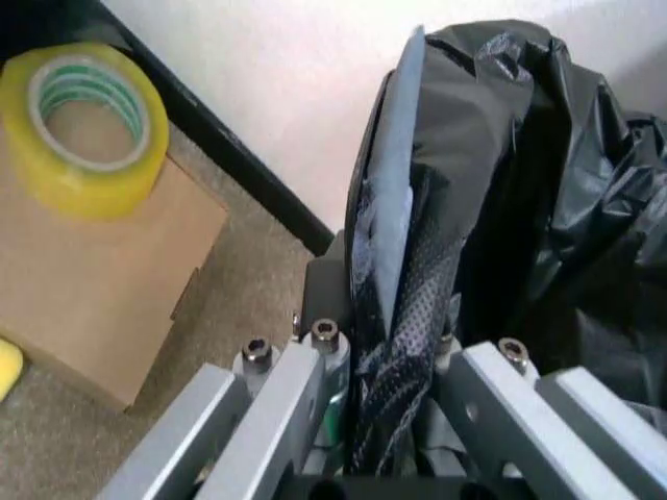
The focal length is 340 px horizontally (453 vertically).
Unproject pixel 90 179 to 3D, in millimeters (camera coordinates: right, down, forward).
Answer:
(-200, -47, 276)

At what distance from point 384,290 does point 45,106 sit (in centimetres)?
34.4

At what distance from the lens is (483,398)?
0.076m

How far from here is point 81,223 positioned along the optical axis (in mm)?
299

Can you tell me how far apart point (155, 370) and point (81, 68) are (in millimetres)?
226

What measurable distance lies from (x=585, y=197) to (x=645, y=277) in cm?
4.3

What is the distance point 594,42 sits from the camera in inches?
10.88

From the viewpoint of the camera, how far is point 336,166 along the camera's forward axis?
0.421m

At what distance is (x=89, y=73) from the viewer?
30.6 cm

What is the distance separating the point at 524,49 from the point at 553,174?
50mm

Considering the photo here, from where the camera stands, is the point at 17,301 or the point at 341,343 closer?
the point at 341,343

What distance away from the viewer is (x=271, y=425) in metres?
0.066

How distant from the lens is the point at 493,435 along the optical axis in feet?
0.242

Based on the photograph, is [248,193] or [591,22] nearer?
[591,22]

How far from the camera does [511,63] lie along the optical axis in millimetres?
146

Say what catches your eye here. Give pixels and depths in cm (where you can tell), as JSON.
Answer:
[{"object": "bag", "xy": [500, 189]}, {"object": "yellow tape roll", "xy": [89, 130], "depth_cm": 31.8}, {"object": "cardboard box", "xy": [93, 271], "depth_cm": 29.5}]

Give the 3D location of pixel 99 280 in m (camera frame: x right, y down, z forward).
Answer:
(-0.205, 0.017, 0.296)

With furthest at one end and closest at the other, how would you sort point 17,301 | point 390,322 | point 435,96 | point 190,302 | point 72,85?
point 190,302 → point 72,85 → point 17,301 → point 435,96 → point 390,322
